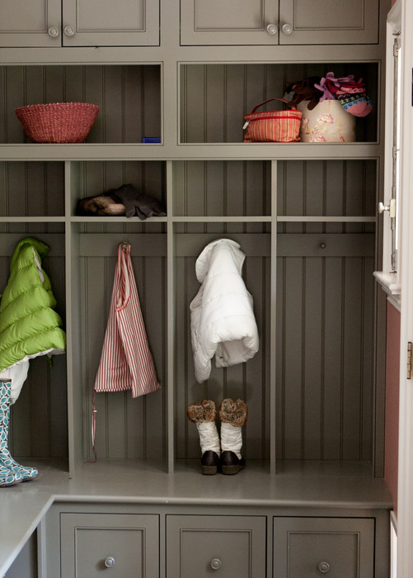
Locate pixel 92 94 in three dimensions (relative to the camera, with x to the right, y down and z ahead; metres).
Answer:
(-0.49, -0.84, 3.46)

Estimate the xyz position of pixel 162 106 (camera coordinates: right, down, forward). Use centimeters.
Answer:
(-17, -72, 319)

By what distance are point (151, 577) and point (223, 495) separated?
1.37 ft

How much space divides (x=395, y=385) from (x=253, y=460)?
32.0 inches

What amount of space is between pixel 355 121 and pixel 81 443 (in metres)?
1.81

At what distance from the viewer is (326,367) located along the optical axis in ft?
11.6

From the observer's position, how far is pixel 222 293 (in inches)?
130

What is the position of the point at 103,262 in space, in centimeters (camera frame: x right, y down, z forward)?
(-45, -12, 356)

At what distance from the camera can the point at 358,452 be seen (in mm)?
3556

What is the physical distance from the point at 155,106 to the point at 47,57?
1.70ft

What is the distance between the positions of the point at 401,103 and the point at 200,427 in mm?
1531

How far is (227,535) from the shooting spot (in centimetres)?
308

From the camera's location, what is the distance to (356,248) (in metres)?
3.47

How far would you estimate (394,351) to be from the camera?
10.0 feet

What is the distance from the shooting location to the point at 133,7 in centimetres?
314

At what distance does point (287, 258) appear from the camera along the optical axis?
3.51 metres

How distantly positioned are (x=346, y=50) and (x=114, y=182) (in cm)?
111

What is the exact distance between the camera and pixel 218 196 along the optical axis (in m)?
3.51
